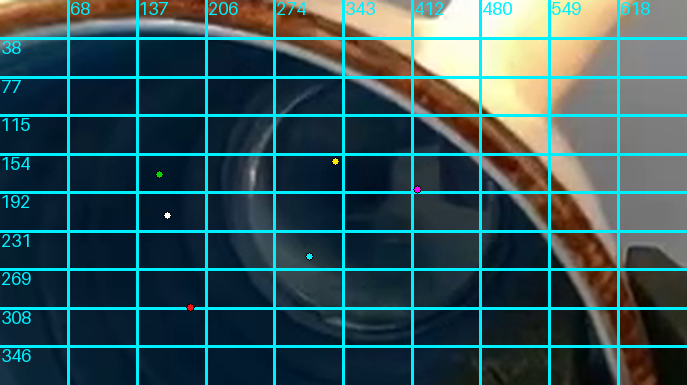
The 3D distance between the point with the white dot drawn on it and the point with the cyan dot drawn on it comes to 1 inch.
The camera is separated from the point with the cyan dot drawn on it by 5 inches.
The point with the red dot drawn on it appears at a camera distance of 5 inches.
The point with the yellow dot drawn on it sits 5 inches from the camera.
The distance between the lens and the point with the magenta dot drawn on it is 5 inches.
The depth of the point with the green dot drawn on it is 5 inches.
